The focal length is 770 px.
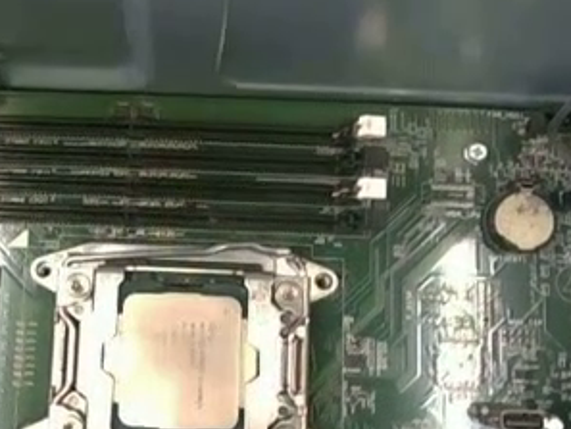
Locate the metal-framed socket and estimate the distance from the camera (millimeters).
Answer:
(64, 364), 244 millimeters

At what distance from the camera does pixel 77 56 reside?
0.787 ft

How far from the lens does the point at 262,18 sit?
21.3 centimetres

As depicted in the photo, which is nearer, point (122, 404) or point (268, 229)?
point (122, 404)

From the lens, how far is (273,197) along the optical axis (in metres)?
0.264

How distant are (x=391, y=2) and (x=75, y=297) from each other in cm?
13.4

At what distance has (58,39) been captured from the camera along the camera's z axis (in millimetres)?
226

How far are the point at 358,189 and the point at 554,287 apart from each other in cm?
7.9

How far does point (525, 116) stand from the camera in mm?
285

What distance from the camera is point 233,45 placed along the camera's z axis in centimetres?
23.2

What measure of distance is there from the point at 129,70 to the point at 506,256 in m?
0.144

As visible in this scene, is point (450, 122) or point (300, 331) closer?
point (300, 331)

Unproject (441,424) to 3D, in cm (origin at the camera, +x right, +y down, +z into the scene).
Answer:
(5.1, 7.0, 26.3)

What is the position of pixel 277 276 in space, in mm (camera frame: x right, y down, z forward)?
(-3, 21, 259)

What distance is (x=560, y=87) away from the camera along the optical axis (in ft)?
0.890

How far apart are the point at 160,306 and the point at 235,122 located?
0.070m

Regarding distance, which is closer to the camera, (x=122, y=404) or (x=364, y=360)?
(x=122, y=404)

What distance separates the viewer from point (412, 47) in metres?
0.235
